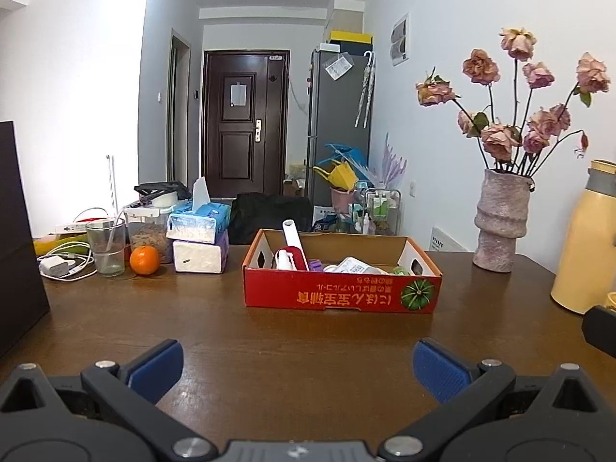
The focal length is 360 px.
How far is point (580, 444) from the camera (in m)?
0.047
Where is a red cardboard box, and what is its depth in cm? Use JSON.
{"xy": [270, 287], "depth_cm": 57.6}
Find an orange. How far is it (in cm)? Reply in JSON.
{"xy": [143, 260], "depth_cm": 66.7}
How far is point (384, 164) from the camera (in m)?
2.696
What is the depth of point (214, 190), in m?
4.954
